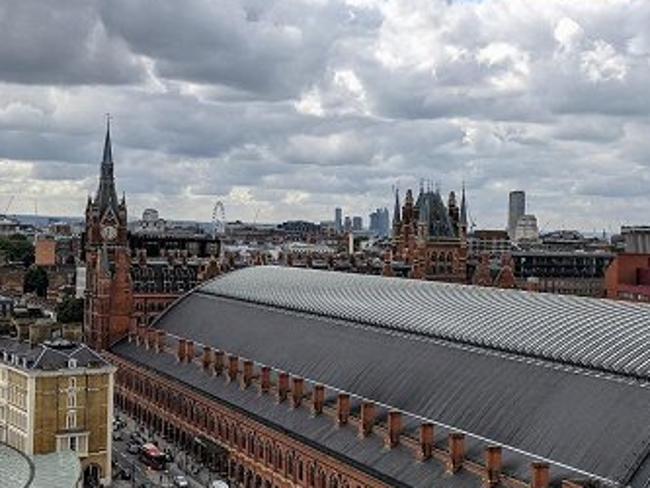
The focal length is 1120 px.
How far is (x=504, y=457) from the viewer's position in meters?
74.9

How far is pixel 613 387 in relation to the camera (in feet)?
242

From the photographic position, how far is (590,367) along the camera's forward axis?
78.3m

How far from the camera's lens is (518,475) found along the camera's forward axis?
7181 centimetres

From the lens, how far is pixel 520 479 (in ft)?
233

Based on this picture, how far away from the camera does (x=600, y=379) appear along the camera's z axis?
7604 centimetres

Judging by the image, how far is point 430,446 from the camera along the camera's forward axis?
79.8 m

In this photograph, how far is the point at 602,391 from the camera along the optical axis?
244 ft
